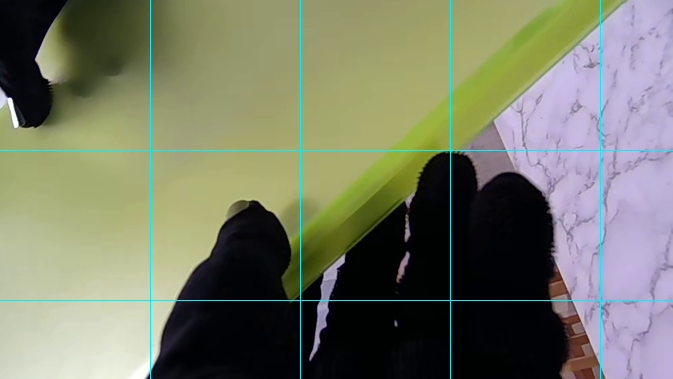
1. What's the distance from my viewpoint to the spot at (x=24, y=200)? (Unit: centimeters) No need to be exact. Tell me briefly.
Roughly 19 centimetres from the viewpoint.
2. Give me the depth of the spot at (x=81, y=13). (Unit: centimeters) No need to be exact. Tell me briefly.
It's 22 centimetres away.
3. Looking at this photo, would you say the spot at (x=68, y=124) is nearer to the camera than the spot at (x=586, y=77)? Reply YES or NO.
YES
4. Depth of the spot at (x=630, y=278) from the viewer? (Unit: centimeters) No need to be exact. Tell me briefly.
It's about 29 centimetres away.
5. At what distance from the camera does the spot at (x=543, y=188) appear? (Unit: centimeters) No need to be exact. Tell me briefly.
The camera is 42 centimetres from the spot at (x=543, y=188).
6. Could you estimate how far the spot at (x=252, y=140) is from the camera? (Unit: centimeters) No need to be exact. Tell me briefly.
Depth: 18 centimetres.
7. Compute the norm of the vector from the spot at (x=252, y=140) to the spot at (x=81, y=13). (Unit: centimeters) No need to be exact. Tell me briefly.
14 centimetres
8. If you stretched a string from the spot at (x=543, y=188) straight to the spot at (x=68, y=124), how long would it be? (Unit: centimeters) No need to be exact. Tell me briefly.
Roughly 43 centimetres.
